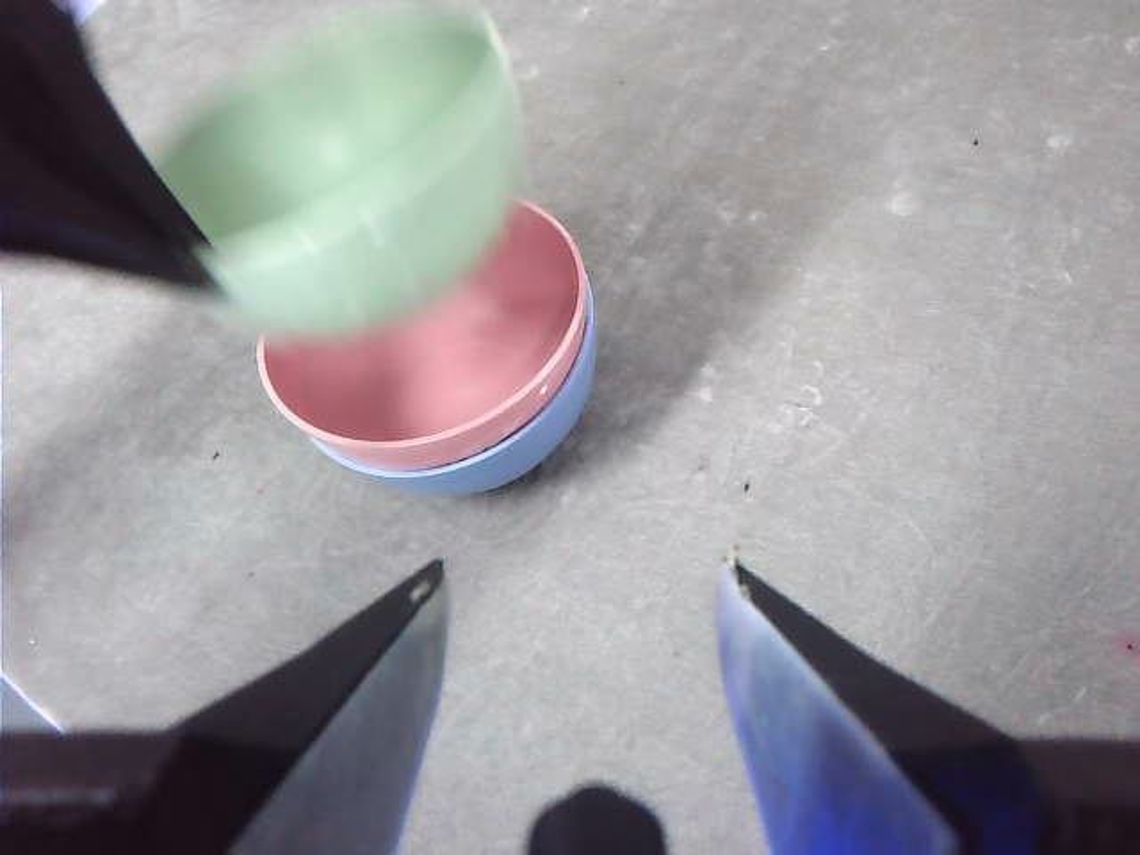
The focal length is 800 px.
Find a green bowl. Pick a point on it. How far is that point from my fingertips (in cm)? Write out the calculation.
Where the fingertips would meet: at (583, 579), depth ≈ 13.4 cm
Green bowl: at (346, 179), depth ≈ 32.8 cm
Forward = object depth - fingertip depth = 32.8 - 13.4 = 19.4 cm
Right of the fingertips ≈ -9.7 cm
Down from the fingertips ≈ -12.6 cm
Total distance = sqrt(forward^2 + right^2 + down^2) = sqrt(19.4^2 + (-9.7)^2 + (-12.6)^2) = 25.1 cm
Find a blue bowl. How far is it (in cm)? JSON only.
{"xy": [528, 446], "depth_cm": 33.7}
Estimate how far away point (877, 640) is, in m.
0.33
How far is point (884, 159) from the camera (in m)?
0.46
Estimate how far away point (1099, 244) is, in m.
0.40
